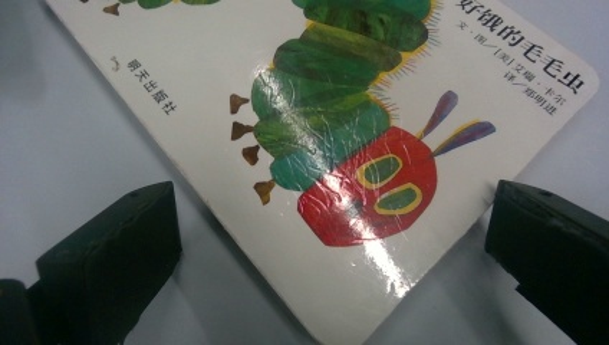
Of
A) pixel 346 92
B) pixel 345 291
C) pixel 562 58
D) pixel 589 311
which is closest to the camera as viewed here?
pixel 589 311

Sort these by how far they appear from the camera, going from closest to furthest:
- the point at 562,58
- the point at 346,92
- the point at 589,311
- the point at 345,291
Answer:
the point at 589,311 < the point at 345,291 < the point at 346,92 < the point at 562,58

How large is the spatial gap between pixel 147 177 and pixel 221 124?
28 mm

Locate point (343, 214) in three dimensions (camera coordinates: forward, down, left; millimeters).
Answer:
(90, 12, -12)

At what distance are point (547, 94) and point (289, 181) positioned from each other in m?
0.10

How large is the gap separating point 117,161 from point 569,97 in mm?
173

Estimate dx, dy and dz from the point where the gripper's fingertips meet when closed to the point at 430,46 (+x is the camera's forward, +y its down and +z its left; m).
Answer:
(0.002, -0.053, -0.038)

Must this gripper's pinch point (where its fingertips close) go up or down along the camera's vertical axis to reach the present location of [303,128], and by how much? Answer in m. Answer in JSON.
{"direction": "up", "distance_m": 0.020}

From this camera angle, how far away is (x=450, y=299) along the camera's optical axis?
10.1 cm

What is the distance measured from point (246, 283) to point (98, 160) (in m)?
0.07

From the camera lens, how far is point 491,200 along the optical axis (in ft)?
0.30

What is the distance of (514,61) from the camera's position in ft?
0.37

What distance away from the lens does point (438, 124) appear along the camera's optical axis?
0.10 metres

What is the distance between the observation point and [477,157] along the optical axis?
0.10m

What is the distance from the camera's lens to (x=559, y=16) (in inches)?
5.26

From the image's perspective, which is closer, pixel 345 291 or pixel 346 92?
pixel 345 291

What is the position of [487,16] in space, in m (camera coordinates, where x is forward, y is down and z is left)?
(0.121, -0.061, -0.072)

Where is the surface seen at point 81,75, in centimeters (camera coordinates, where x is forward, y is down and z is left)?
(13.0, -4.0, 9.3)

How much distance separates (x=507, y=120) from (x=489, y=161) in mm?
17

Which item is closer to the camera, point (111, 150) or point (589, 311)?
point (589, 311)

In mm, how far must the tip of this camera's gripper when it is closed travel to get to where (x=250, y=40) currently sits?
62

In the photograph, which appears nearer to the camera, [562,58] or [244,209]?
[244,209]

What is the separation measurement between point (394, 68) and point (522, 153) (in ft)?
0.16

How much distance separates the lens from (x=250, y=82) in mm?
106

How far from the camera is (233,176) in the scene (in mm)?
94

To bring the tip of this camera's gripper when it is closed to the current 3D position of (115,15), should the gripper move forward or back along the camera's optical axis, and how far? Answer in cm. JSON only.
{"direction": "forward", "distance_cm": 2.3}

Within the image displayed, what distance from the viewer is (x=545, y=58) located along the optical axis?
12.6 centimetres
